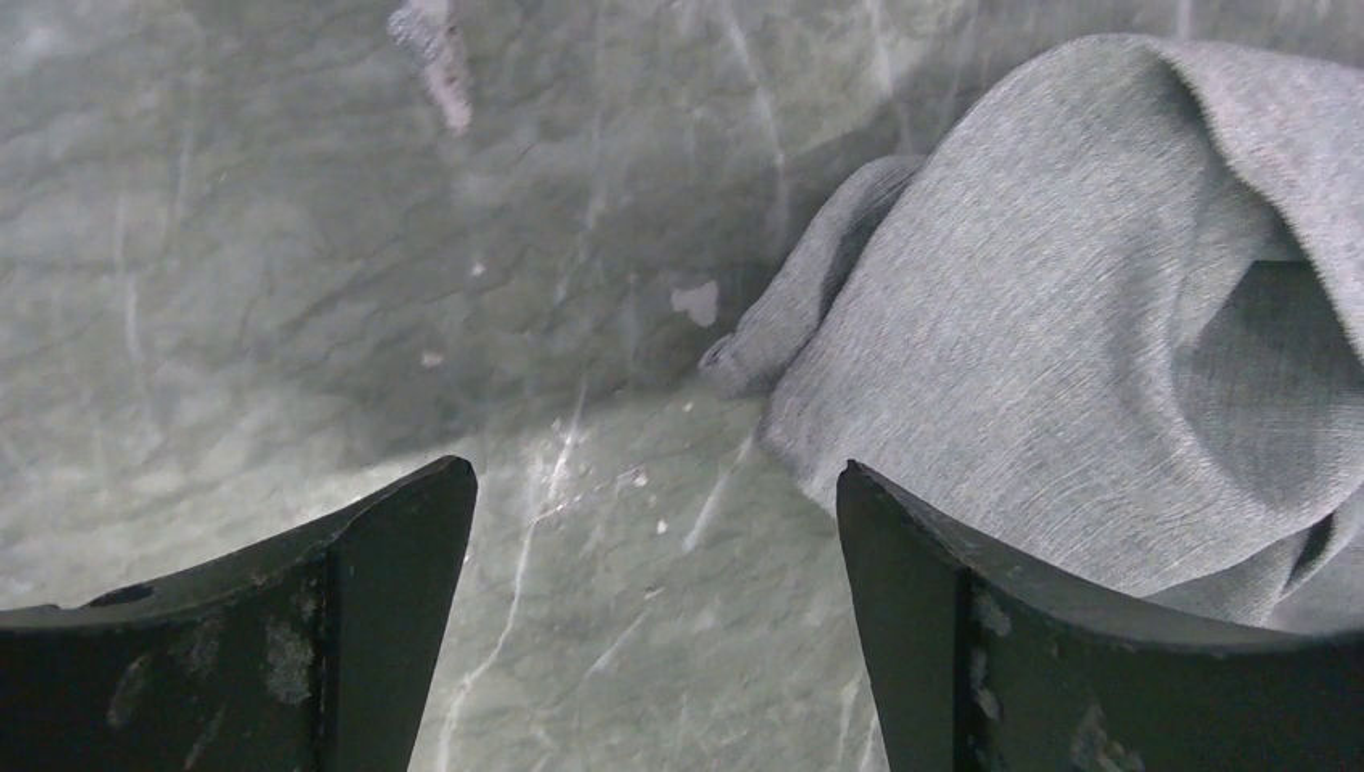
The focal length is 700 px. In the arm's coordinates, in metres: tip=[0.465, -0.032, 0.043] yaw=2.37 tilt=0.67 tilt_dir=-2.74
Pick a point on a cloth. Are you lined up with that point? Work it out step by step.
Cloth: at (1054, 325)
Where the gripper would land if it went straight down: (623, 428)
Offset right in the picture ≈ 0.107 m
Offset up in the picture ≈ 0.026 m
Picture right, in the arm's axes = (cos(yaw), sin(yaw)) = (cos(2.37), sin(2.37)) = (-0.717, 0.697)
Picture up, in the arm's axes = (-sin(yaw), cos(yaw)) = (-0.697, -0.717)
Move = offset right * picture right + offset up * picture up = 0.107 * (-0.717, 0.697) + 0.026 * (-0.697, -0.717) = (-0.095, 0.056) m
Target = tip + move = (0.465, -0.032) + (-0.095, 0.056) = (0.370, 0.024) m
Distance to move = sqrt((-0.095)^2 + 0.056^2) = 0.110 m
Lined up (within 0.02 m)? 0.110 >= 0.02, so no
